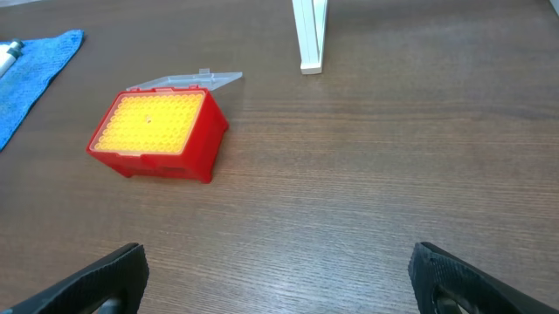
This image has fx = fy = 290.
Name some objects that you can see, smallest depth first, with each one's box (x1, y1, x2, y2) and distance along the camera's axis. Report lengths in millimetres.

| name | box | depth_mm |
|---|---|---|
| red pipette tip box | [86, 86, 229, 183] | 286 |
| white plastic bar | [293, 0, 328, 74] | 309 |
| blue towel | [0, 30, 84, 151] | 520 |

